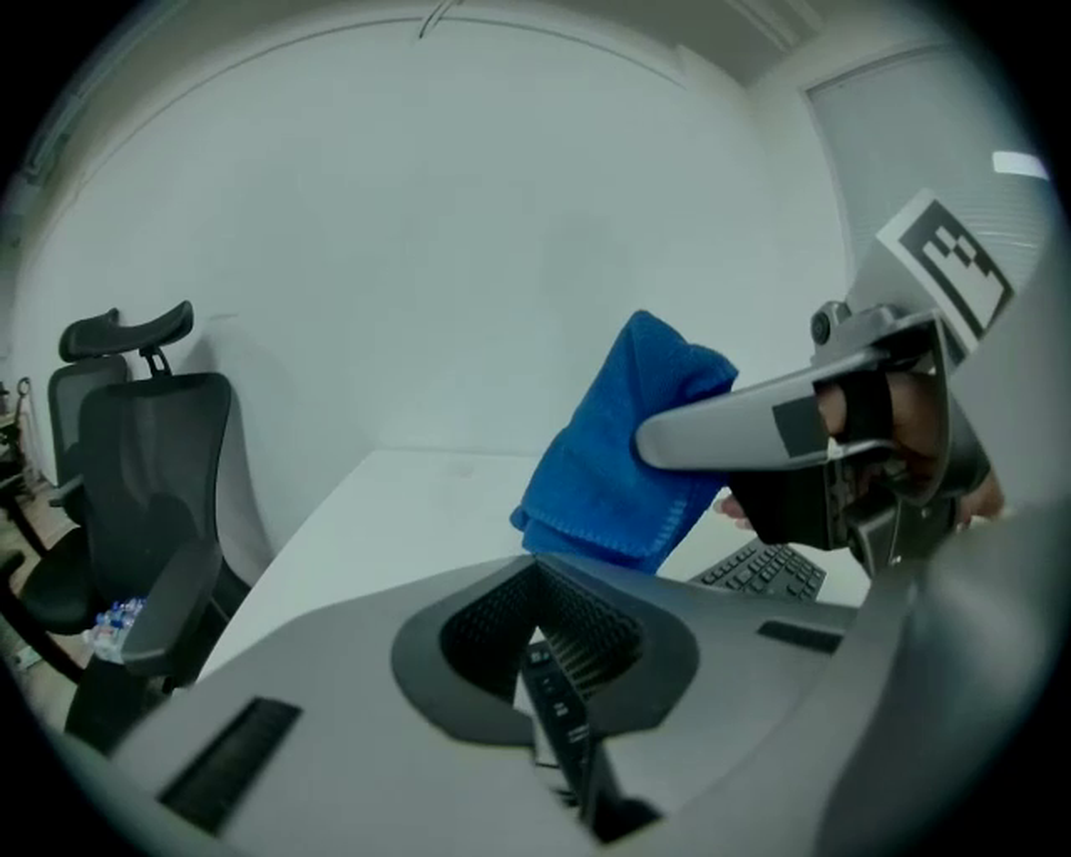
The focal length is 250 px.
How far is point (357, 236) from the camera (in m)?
0.366
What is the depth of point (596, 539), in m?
0.110
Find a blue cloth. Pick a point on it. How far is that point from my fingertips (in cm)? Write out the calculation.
Where the fingertips would meet: pixel (554, 544), depth ≈ 11.0 cm
Blue cloth: pixel (593, 501), depth ≈ 11.6 cm
Forward = object depth - fingertip depth = 11.6 - 11.0 = 0.6 cm
Right of the fingertips ≈ 1.9 cm
Down from the fingertips ≈ -1.9 cm
Total distance = √(forward² + right² + down²) = √(0.6² + 1.9² + (-1.9)²) = 2.8 cm
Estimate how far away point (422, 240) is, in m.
0.402
